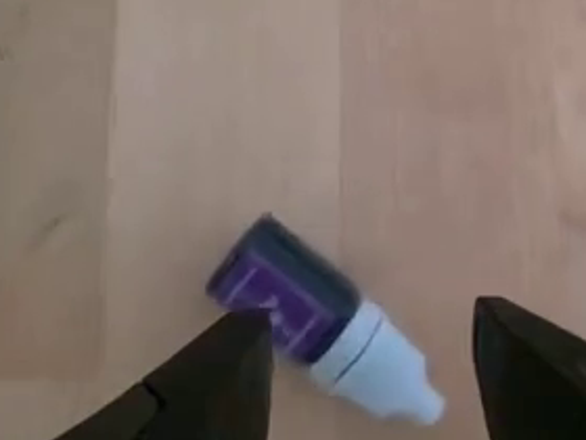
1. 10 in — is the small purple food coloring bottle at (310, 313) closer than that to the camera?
yep
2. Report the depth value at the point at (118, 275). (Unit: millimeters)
Looks like 132 mm.
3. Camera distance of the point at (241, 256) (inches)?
Estimated at 5.0 in.
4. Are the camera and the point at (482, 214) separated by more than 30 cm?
nope
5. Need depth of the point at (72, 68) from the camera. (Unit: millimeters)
Close to 137 mm.
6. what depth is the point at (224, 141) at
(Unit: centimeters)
Its depth is about 13.9 cm.
